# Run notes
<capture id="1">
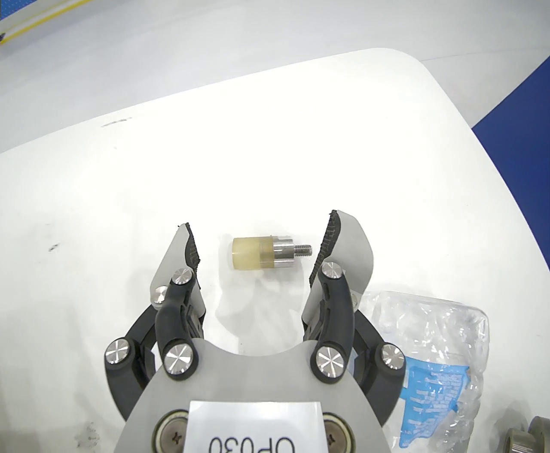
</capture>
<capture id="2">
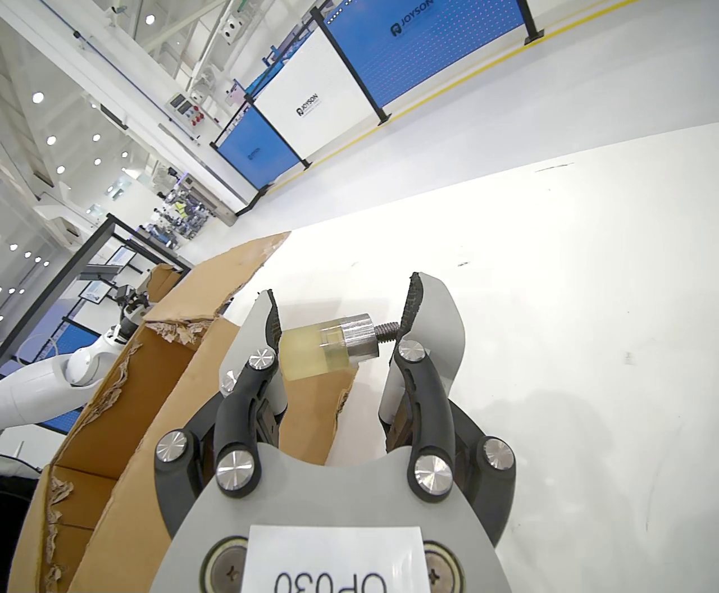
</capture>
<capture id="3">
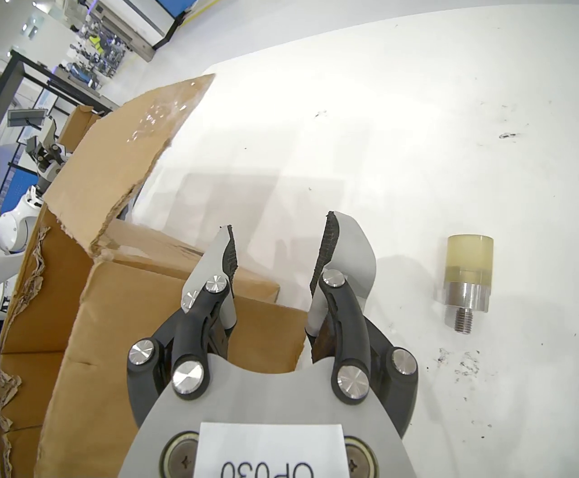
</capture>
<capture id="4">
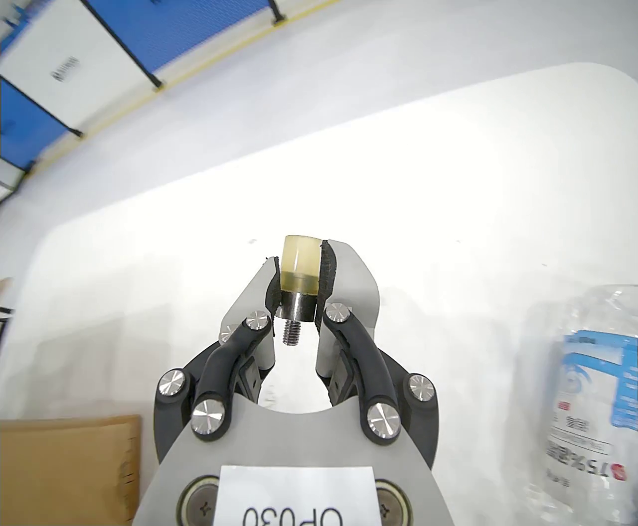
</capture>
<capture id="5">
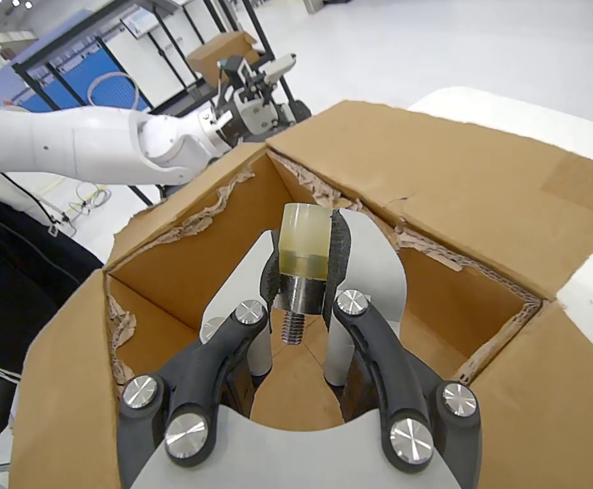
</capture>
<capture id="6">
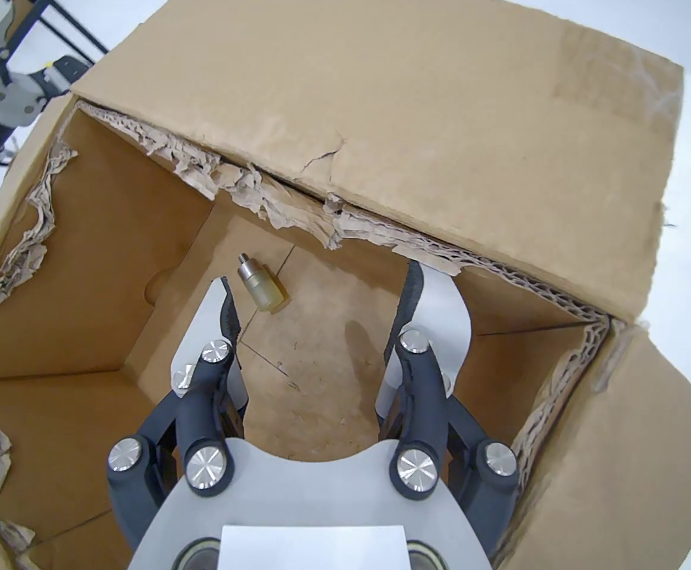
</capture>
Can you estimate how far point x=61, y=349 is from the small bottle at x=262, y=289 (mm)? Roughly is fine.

193 millimeters.

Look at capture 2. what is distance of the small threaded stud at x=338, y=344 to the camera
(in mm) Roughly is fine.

119 millimeters.

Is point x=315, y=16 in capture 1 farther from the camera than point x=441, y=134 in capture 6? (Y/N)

Y.

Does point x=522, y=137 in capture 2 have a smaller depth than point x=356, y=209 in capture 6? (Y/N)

N.

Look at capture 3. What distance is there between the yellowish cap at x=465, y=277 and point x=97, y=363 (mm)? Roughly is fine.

198 millimeters.

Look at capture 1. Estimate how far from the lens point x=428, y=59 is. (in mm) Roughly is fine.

1041 millimeters.

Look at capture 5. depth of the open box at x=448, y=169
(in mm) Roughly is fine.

206 millimeters.

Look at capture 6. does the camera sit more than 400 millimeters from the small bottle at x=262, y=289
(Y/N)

N.

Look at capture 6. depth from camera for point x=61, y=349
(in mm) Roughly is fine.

243 millimeters.

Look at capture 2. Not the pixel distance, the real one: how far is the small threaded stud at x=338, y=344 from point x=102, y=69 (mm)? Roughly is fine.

5139 millimeters.

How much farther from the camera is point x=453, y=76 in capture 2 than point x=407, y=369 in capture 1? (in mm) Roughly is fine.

2097 millimeters.

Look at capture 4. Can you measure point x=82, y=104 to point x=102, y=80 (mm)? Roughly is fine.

411 millimeters.

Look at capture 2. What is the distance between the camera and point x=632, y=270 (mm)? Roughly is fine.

182 millimeters.

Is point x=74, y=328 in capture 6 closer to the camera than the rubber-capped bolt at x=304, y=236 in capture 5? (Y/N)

N.

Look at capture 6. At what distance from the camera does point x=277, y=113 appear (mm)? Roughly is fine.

123 millimeters.

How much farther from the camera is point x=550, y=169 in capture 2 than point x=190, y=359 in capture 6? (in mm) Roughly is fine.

194 millimeters.

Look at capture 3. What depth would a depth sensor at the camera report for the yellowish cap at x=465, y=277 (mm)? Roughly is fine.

125 millimeters.

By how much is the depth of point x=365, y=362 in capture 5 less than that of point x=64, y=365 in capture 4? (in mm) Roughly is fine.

251 millimeters.

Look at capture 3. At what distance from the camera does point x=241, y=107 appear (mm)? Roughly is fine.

364 millimeters.

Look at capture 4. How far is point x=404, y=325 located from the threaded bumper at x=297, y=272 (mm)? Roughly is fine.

122 millimeters.

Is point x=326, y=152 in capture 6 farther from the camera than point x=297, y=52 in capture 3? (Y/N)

N.

